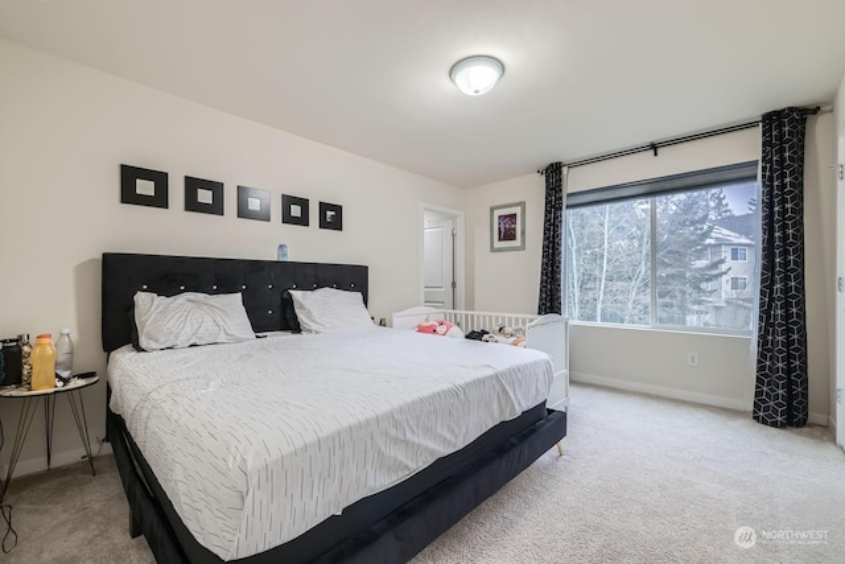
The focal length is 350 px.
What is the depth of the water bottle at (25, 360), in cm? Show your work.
Endpoints: (24, 333), (27, 385)
Actual span ≈ 27.3 cm
Span in the image = sqrt((27 - 24)^2 + (385 - 333)^2) = 52 px
Distance = focal length * actual span / span in the image = 350 * 27.3 / 52 = 183.8 cm
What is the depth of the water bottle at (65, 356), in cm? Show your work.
Endpoints: (64, 328), (64, 379)
Actual span ≈ 29.2 cm
Span in the image = 379 - 328 = 51 px
Distance = focal length * actual span / span in the image = 350 * 29.2 / 51 = 200.4 cm
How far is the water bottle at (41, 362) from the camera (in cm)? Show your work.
Endpoints: (43, 333), (42, 390)
Actual span ≈ 29.1 cm
Span in the image = sqrt((43 - 42)^2 + (390 - 333)^2) = 57 px
Distance = focal length * actual span / span in the image = 350 * 29.1 / 57 = 178.7 cm
